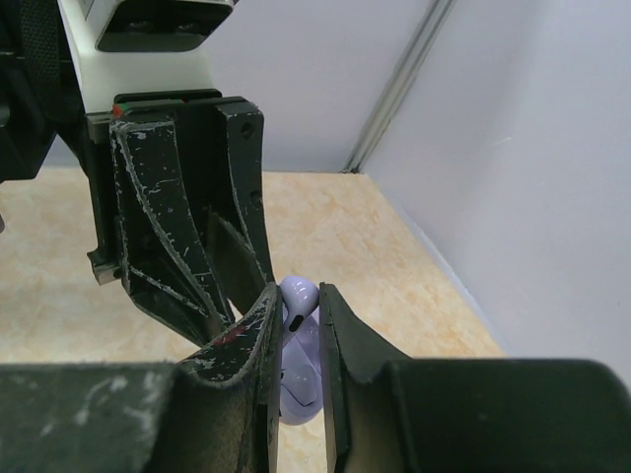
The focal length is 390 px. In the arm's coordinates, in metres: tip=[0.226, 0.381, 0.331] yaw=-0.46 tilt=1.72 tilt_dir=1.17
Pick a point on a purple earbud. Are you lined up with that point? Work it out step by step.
Purple earbud: pixel (299, 293)
Where the gripper would land if lowered straight down: (305, 292)
Gap right in the image ≈ -0.004 m
Gap up in the image ≈ -0.007 m
Image right, in the arm's axes = (cos(yaw), sin(yaw)) = (cos(-0.46), sin(-0.46)) = (0.896, -0.444)
Image up, in the arm's axes = (-sin(yaw), cos(yaw)) = (0.444, 0.896)
Move = gap right × image right + gap up × image up = -0.004 × (0.896, -0.444) + (-0.007) × (0.444, 0.896) = (-0.007, -0.004) m
New position = tip + move = (0.226, 0.381) + (-0.007, -0.004) = (0.219, 0.377) m
Distance to move = √((-0.007)² + (-0.004)²) = 0.008 m
Lined up (within 0.02 m)? 0.008 < 0.02, so yes
